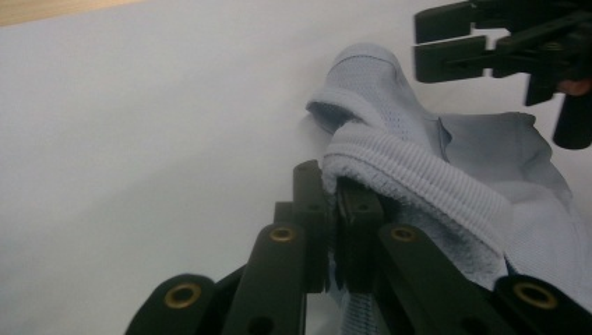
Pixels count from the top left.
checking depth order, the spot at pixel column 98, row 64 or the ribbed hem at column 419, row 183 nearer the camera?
ribbed hem at column 419, row 183
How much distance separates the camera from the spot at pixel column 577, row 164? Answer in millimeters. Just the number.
314
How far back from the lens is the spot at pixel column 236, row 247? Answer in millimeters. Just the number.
193
